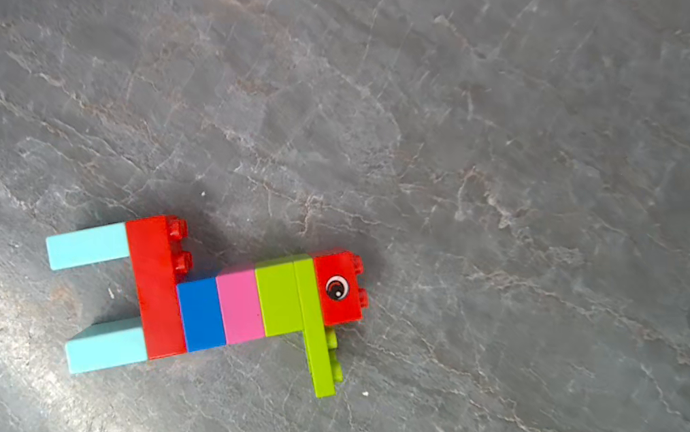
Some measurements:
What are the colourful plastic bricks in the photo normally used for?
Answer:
Building toys and playing
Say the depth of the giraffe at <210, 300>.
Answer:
21.4cm
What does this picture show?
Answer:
It shows a colourful toy-brick figure with an eye lying on a grey, veined surface.
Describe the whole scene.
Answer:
A figure made of chunky toy bricks lies on its side on a grey, marble-patterned surface. Its bricks are light blue, red, blue, pink and lime green, and one red brick has an eye on it. The rest of the surface is mostly bare.
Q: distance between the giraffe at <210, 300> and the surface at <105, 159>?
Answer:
9.5cm
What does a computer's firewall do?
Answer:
It monitors network traffic and blocks connections that aren't allowed.
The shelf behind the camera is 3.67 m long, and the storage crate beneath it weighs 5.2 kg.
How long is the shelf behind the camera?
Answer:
3.67 m
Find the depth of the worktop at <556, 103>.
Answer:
27.5cm
